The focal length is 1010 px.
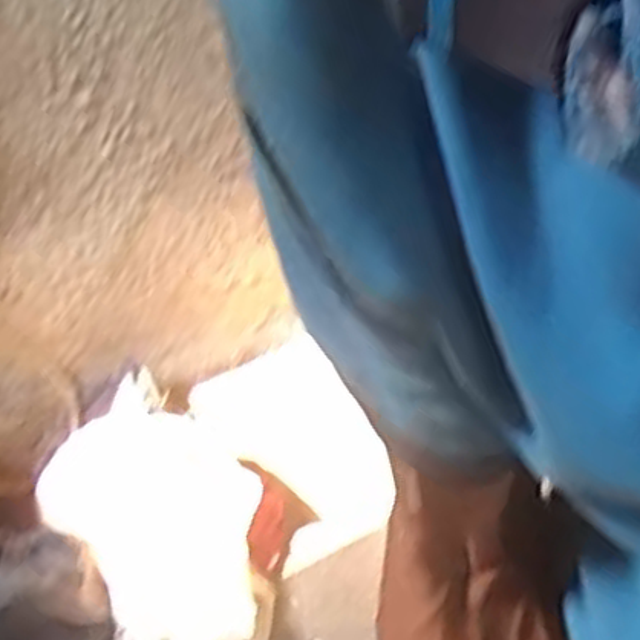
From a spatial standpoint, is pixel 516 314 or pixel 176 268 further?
pixel 176 268

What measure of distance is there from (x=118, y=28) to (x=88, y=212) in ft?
0.98

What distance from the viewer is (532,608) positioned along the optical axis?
416mm

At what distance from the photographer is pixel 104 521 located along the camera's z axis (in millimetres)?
1466

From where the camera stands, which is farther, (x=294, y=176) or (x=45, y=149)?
(x=45, y=149)

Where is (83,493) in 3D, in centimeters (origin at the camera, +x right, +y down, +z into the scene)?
(-35.4, 26.0, 151.0)

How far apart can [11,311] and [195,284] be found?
311 millimetres

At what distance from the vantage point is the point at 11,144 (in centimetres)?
137.9

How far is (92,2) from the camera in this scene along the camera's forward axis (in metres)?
1.31

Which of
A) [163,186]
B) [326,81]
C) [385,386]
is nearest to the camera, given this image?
[326,81]

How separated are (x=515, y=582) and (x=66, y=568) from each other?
109.4 cm

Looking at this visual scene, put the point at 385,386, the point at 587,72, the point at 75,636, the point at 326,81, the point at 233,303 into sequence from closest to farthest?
the point at 587,72, the point at 326,81, the point at 385,386, the point at 75,636, the point at 233,303

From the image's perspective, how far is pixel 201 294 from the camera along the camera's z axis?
1735 mm

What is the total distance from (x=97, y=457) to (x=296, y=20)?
142.1 cm

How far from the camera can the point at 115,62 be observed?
138.2cm

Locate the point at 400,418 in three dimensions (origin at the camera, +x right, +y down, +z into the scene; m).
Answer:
(0.027, 0.033, 0.341)

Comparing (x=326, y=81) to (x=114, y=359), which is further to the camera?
(x=114, y=359)

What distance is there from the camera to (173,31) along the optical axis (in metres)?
1.40

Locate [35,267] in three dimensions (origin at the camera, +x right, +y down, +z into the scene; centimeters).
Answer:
(-43.8, -8.2, 154.6)

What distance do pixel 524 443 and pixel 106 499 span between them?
4.313 ft

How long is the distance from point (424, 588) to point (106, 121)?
1159 mm

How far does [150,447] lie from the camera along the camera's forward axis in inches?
62.36

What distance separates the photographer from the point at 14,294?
1.56 meters
